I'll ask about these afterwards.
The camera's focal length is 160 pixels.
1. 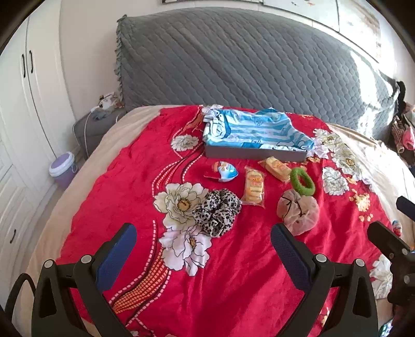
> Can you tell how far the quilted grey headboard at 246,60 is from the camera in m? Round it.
0.62
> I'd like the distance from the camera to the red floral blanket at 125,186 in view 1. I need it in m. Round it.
0.35
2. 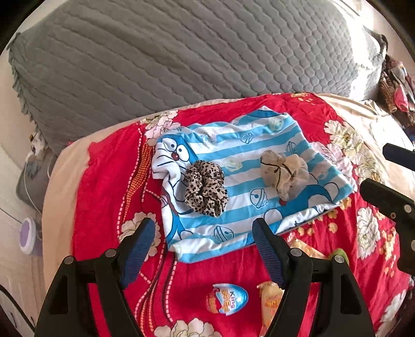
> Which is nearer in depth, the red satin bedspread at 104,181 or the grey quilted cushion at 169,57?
red satin bedspread
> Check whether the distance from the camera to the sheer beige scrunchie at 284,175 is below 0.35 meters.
yes
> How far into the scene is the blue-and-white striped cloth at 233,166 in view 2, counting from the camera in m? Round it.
0.32
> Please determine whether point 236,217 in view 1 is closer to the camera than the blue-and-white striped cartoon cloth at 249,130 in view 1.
yes
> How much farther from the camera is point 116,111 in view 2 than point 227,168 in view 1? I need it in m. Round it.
0.08
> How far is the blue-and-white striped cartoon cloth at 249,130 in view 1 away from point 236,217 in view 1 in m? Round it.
0.36
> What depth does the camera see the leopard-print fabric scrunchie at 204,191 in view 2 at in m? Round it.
0.27
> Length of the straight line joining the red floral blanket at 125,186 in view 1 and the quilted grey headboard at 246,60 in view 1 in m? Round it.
0.77
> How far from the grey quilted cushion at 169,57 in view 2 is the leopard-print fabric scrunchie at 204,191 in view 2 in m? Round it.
0.40
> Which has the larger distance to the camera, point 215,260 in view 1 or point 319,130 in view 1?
point 319,130 in view 1
